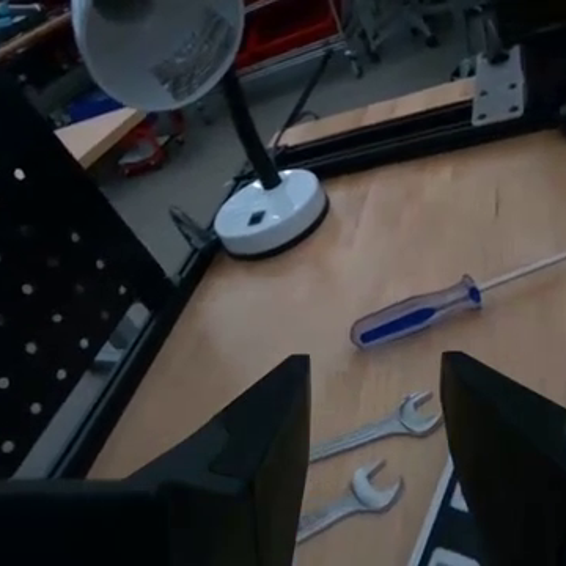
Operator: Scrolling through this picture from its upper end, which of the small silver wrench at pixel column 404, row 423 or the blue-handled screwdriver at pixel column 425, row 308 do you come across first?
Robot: the blue-handled screwdriver
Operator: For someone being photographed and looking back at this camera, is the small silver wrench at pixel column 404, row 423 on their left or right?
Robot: left
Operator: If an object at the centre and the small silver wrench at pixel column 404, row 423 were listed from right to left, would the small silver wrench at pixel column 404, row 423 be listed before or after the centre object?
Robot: before
